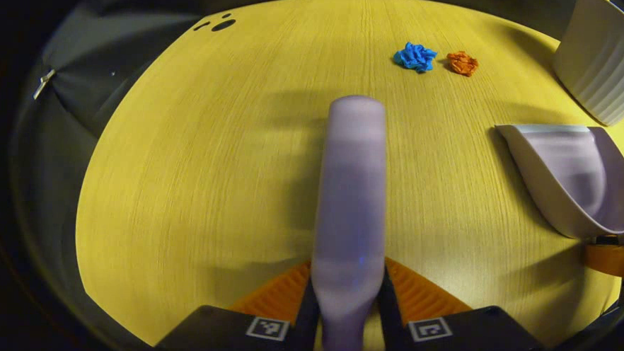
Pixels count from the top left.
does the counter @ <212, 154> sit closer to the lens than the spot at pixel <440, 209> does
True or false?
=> false
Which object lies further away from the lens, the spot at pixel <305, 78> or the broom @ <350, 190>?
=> The spot at pixel <305, 78> is deeper.
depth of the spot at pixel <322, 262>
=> The camera is 10.6 cm from the spot at pixel <322, 262>.
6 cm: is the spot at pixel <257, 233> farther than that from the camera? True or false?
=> true
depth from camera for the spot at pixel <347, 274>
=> The depth is 10.0 cm.
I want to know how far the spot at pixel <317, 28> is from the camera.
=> The camera is 25.5 cm from the spot at pixel <317, 28>.
